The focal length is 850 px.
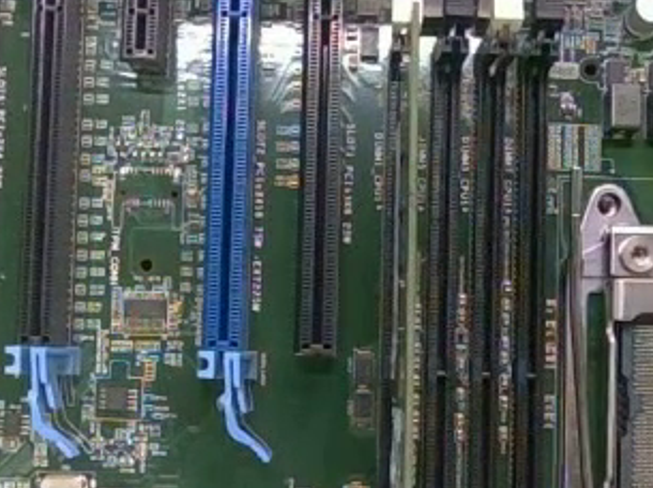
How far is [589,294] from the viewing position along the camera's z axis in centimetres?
19.2

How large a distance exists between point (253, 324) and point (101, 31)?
0.256ft

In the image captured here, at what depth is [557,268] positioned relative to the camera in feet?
0.64

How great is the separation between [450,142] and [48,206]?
9.4 cm

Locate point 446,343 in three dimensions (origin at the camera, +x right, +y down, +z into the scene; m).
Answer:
(0.028, 0.023, 0.192)

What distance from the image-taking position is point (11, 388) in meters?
0.19

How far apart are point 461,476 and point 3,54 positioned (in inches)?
5.68

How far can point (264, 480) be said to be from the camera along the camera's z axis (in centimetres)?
18.9

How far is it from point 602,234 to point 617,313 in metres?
0.02

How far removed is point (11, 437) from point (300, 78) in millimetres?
107

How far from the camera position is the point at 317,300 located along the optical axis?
7.59 inches

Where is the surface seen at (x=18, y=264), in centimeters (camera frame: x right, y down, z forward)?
(-7.1, 0.5, 19.9)

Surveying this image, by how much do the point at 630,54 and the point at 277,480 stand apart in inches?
5.14

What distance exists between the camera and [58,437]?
0.18 meters

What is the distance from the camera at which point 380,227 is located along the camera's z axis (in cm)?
19.8

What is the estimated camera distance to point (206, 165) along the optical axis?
0.20 meters

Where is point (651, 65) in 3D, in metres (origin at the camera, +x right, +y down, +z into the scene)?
(0.077, -0.042, 0.201)

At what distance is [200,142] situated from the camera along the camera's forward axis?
0.20 meters
